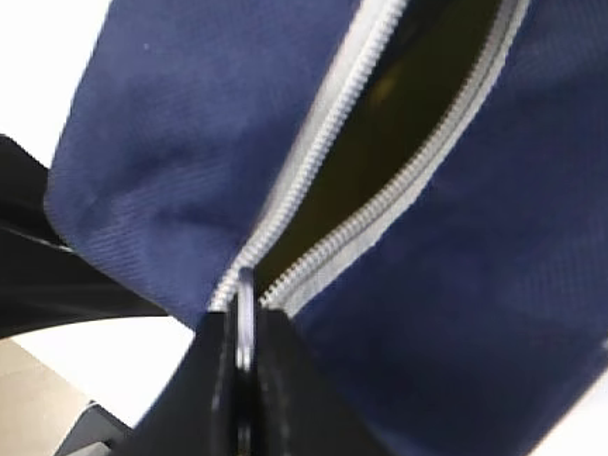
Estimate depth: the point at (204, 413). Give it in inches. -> I'd say 3.3 inches.
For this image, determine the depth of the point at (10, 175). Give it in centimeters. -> Estimated at 18.6 centimeters.
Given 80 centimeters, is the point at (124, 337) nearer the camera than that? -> yes
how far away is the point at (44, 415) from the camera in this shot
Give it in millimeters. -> I'd say 1149 millimeters.
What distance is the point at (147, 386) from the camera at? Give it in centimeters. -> The depth is 35.0 centimeters.
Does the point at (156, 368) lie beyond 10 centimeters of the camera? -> yes
